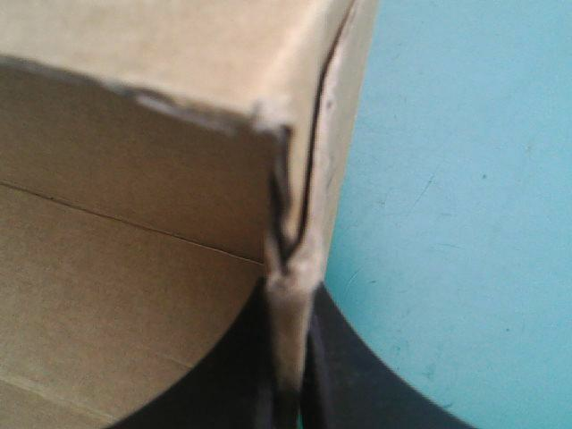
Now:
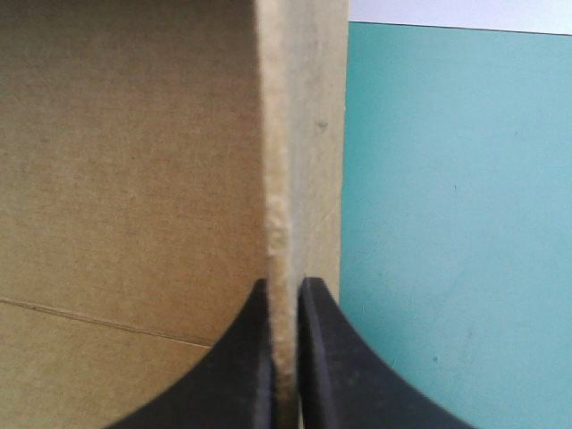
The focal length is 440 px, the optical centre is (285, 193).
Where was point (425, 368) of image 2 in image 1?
[468, 188]
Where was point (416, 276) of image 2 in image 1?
[465, 74]
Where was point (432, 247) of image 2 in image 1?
[490, 35]
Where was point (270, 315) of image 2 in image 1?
on the gripper
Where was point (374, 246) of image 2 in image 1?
[411, 31]
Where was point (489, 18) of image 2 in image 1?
out of view
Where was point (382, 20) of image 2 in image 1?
out of view
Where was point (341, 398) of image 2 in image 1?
on the gripper
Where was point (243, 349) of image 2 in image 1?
on the gripper
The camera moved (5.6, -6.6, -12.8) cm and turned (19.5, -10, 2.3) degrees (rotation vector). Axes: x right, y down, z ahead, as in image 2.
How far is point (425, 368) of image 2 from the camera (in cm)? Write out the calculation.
Match in image 1: (468, 188)
Lens distortion: small
Corrected for the turn = (468, 188) rotated by (-19.5, 10, -2.3) degrees = (584, 340)
Disparity in x = 584 - 425 = 159 px
Pixels from centre = 584 - 285 = 299 px
Depth = (focal length × move right - pixels from centre × move ahead) / disparity = (440 × 5.6 - 299 × (-12.8)) / 159 = (2464 - (-3827.2)) / 159 = 6291.2 / 159 = 39.6 cm
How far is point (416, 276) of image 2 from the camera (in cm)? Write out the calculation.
Match in image 1: (465, 74)
Lens distortion: small
Corrected for the turn = (465, 74) rotated by (-19.5, 10, -2.3) degrees = (552, 214)
Disparity in x = 552 - 416 = 136 px
Pixels from centre = 552 - 285 = 267 px
Depth = (focal length × move right - pixels from centre × move ahead) / disparity = (440 × 5.6 - 267 × (-12.8)) / 136 = (2464 - (-3417.6)) / 136 = 5881.6 / 136 = 43.2 cm
